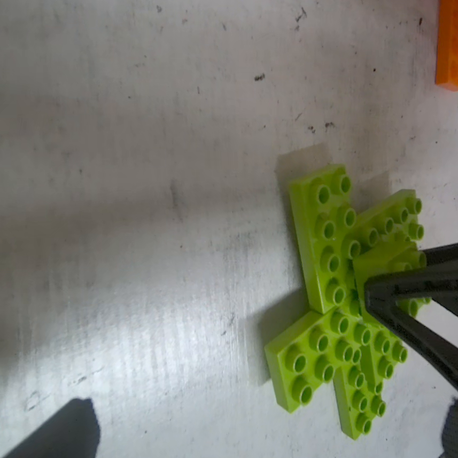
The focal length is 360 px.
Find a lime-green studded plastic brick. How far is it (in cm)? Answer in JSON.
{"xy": [324, 215], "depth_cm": 17.3}
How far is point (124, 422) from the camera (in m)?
0.133
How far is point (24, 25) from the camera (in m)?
0.104
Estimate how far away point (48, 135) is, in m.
0.110
